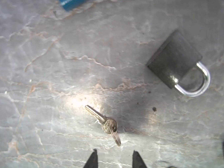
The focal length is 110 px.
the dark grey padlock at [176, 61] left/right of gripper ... Right.
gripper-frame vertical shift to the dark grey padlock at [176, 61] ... 70 mm up.
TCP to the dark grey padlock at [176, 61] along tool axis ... 24 mm.
